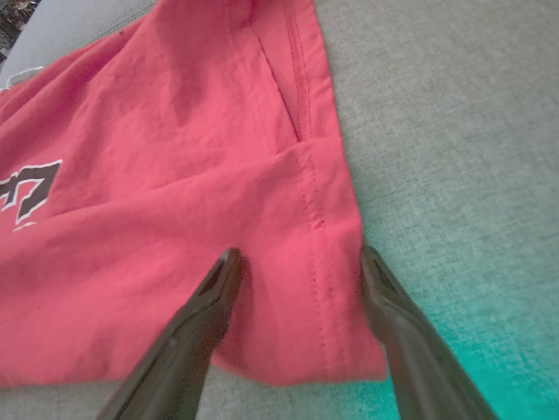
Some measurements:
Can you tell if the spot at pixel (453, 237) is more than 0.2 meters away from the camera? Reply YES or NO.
NO
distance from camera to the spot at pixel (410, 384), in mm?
60 millimeters
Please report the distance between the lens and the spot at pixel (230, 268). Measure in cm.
9.7 centimeters
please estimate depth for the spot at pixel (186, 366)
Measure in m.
0.067 meters
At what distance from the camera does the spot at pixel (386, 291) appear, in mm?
80 millimeters
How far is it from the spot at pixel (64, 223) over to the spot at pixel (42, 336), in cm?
4.7 centimeters
